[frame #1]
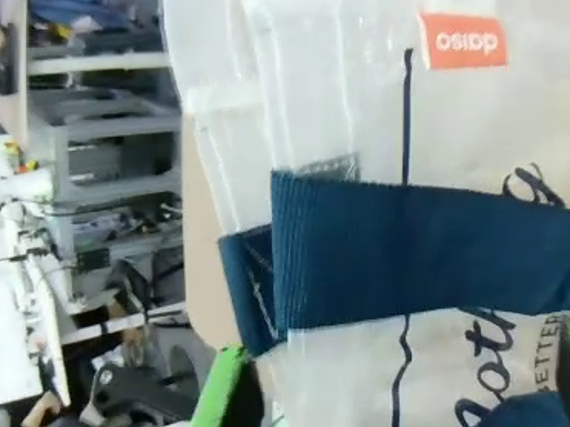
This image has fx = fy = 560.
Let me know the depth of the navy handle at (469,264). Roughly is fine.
6 in
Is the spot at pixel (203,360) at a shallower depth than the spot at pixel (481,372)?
Nope
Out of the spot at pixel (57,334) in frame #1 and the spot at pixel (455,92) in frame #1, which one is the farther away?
The spot at pixel (57,334) in frame #1
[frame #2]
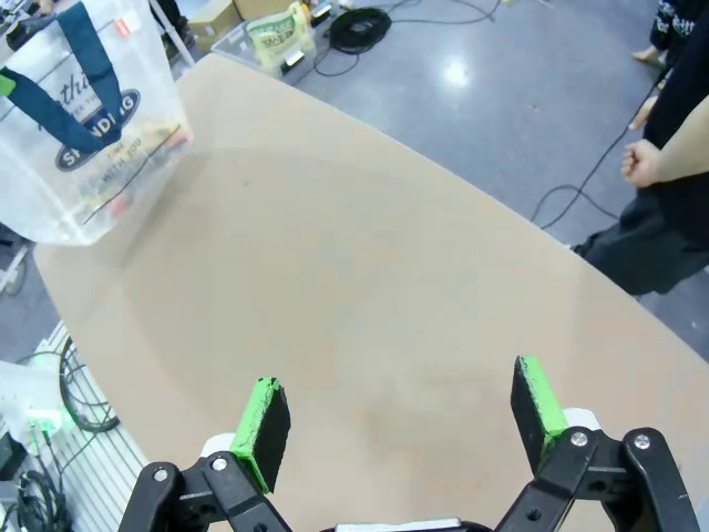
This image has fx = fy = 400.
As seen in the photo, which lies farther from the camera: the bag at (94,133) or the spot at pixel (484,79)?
The spot at pixel (484,79)
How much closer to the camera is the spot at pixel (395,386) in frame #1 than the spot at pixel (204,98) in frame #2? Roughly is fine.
21 in
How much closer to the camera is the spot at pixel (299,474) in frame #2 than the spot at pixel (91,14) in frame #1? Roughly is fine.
101 in
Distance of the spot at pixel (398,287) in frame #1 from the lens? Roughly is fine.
6 in
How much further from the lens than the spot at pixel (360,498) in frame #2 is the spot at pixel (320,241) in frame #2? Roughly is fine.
5 in
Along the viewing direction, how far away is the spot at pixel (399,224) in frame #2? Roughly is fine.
21 in
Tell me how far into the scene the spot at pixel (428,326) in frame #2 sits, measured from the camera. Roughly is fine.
19 in
